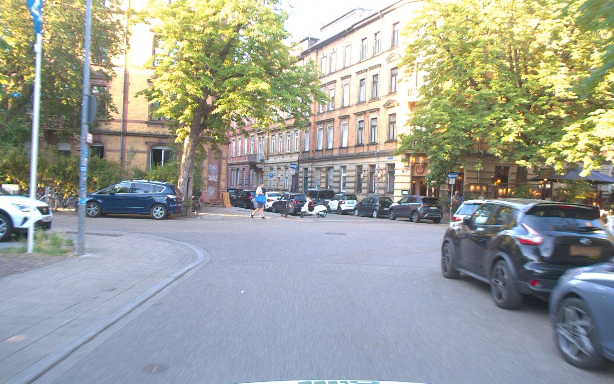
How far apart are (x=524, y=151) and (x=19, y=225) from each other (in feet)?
75.5

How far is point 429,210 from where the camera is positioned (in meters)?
30.8

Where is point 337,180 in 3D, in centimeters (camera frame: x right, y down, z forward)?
(231, -76, 4748)

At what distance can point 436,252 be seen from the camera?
14.0 meters

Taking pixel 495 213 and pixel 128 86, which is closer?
pixel 495 213

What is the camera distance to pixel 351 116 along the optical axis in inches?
1793

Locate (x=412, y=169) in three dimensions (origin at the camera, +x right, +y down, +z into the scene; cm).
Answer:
(741, -139, 3820)

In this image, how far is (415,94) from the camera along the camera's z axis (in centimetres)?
3730

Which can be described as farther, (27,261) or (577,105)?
(577,105)

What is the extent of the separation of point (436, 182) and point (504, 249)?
27192mm

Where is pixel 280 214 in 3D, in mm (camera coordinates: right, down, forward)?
(-1915, 1526, 31844)

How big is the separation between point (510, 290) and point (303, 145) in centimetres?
4707

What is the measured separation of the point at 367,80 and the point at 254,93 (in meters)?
21.0

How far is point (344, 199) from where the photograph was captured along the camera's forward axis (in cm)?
3951

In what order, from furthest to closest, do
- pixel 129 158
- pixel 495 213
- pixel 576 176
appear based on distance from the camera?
pixel 129 158 > pixel 576 176 > pixel 495 213

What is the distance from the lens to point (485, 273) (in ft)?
27.4

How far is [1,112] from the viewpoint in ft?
79.1

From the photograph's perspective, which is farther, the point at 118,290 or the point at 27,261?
the point at 27,261

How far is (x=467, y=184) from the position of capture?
123ft

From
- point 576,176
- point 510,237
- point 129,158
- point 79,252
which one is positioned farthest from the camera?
point 129,158

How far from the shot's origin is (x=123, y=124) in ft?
114

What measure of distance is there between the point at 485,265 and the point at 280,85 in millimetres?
17811

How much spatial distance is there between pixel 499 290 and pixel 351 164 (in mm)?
37895
